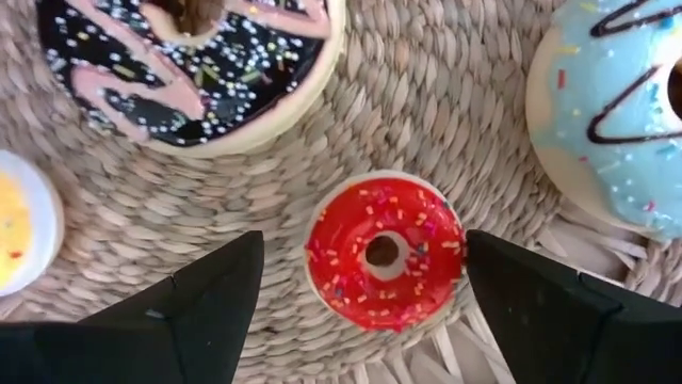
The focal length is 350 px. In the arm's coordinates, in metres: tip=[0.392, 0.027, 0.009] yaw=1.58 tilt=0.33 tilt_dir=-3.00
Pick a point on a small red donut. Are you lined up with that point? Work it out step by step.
Small red donut: at (385, 241)
Where the gripper would land: (372, 249)
Error right in the image: about 0.004 m
Error up in the image: about 0.002 m
Image right, in the arm's axes = (cos(yaw), sin(yaw)) = (cos(1.58), sin(1.58)) = (-0.009, 1.000)
Image up, in the arm's axes = (-sin(yaw), cos(yaw)) = (-1.000, -0.009)
Move = error right * image right + error up * image up = 0.004 * (-0.009, 1.000) + 0.002 * (-1.000, -0.009) = (-0.002, 0.004) m
Goal = tip + move = (0.392, 0.027) + (-0.002, 0.004) = (0.390, 0.031) m
Distance to move = sqrt((-0.002)^2 + 0.004^2) = 0.004 m
Lined up (within 0.02 m)? 0.004 < 0.02, so yes
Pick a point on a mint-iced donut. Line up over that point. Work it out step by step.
Mint-iced donut: at (604, 124)
Where the gripper would land: (372, 249)
Error right in the image: about 0.059 m
Error up in the image: about 0.036 m
Image right, in the arm's axes = (cos(yaw), sin(yaw)) = (cos(1.58), sin(1.58)) = (-0.009, 1.000)
Image up, in the arm's axes = (-sin(yaw), cos(yaw)) = (-1.000, -0.009)
Move = error right * image right + error up * image up = 0.059 * (-0.009, 1.000) + 0.036 * (-1.000, -0.009) = (-0.037, 0.059) m
Goal = tip + move = (0.392, 0.027) + (-0.037, 0.059) = (0.355, 0.086) m
Distance to move = sqrt((-0.037)^2 + 0.059^2) = 0.070 m
Lined up already (within 0.02 m)? 0.070 >= 0.02, so no
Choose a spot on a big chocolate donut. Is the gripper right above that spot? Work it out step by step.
Big chocolate donut: at (205, 92)
Where the gripper would land: (372, 249)
Error right in the image: about -0.042 m
Error up in the image: about 0.043 m
Image right, in the arm's axes = (cos(yaw), sin(yaw)) = (cos(1.58), sin(1.58)) = (-0.009, 1.000)
Image up, in the arm's axes = (-sin(yaw), cos(yaw)) = (-1.000, -0.009)
Move = error right * image right + error up * image up = -0.042 * (-0.009, 1.000) + 0.043 * (-1.000, -0.009) = (-0.043, -0.042) m
Goal = tip + move = (0.392, 0.027) + (-0.043, -0.042) = (0.349, -0.015) m
Distance to move = sqrt((-0.043)^2 + (-0.042)^2) = 0.060 m
Lined up (within 0.02 m)? 0.060 >= 0.02, so no
